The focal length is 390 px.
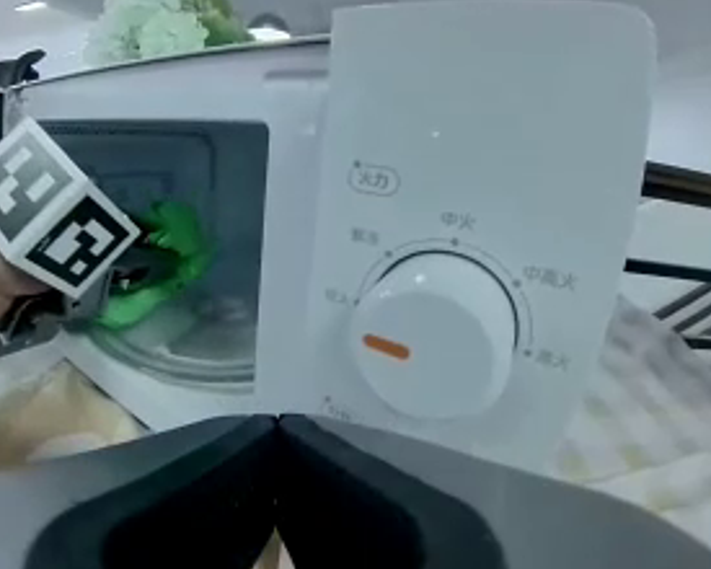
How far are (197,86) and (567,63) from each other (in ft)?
0.483

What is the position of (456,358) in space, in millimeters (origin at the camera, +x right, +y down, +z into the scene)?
(23, 17, 90)

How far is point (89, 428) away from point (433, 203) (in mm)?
342

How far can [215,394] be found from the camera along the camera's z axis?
28.1 centimetres

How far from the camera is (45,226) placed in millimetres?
165

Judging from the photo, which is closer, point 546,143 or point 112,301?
point 546,143

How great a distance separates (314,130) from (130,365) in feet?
0.891

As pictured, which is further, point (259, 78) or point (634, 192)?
point (259, 78)

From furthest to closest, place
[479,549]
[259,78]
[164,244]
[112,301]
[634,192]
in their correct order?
[164,244] > [112,301] > [259,78] > [634,192] > [479,549]

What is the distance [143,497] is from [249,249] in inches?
18.34

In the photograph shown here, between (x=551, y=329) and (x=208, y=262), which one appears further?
(x=208, y=262)

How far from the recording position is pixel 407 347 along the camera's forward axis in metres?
0.094

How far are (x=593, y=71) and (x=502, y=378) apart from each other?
0.229ft

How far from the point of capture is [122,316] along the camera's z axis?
297 mm

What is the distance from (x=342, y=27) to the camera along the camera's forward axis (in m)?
0.092

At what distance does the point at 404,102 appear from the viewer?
0.091 metres

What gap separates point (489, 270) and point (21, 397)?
400 millimetres

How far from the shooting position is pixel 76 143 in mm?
305

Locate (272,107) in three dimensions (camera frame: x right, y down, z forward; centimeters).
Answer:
(-3.1, -7.0, 14.2)

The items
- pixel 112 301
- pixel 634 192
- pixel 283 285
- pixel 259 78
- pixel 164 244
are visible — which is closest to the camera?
pixel 634 192

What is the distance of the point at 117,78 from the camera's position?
17.0 centimetres

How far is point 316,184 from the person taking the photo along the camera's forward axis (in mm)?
146

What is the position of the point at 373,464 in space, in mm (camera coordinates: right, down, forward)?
(5, 39, 84)
